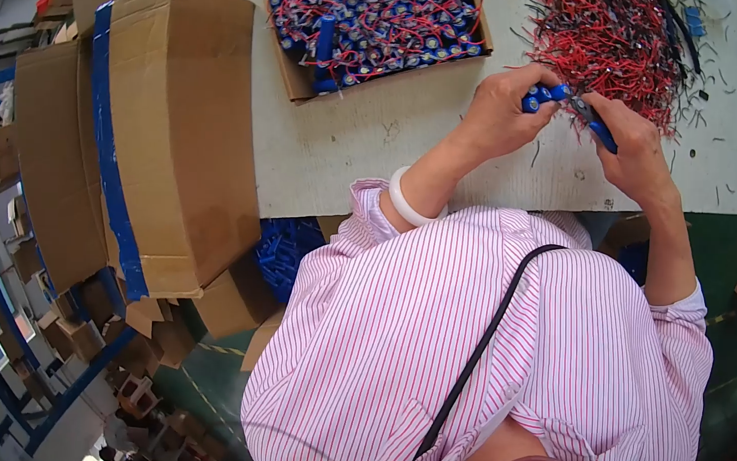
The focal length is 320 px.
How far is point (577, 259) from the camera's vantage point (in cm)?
21.8

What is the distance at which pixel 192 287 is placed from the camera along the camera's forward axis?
1.031 feet

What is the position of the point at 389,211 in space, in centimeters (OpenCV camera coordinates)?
(2.3, -2.0, 33.5)

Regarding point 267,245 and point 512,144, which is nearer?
point 512,144

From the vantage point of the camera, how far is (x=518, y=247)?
23.8 cm

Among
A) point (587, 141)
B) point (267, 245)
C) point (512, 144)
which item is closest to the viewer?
point (512, 144)

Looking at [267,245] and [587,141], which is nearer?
[587,141]

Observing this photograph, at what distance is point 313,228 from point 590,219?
1.838ft

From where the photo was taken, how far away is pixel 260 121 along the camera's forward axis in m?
0.39

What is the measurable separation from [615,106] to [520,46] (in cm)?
12.8

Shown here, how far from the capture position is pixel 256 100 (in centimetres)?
37.9

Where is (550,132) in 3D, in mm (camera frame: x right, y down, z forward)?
(210, -115, 309)

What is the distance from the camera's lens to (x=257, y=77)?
36.7cm

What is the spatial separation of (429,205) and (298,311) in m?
0.17

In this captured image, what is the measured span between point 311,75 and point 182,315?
2291mm

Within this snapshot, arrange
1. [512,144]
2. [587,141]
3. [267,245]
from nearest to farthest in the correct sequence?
[512,144]
[587,141]
[267,245]

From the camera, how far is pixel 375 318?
22.9 cm

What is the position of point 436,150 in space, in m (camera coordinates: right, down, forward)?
(0.066, -0.078, 0.296)

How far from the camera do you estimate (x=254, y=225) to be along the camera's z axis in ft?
1.43

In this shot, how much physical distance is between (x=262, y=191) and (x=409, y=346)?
31.9 cm

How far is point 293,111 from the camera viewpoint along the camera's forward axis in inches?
14.82

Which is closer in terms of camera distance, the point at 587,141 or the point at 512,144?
the point at 512,144

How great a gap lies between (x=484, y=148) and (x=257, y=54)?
31.2cm
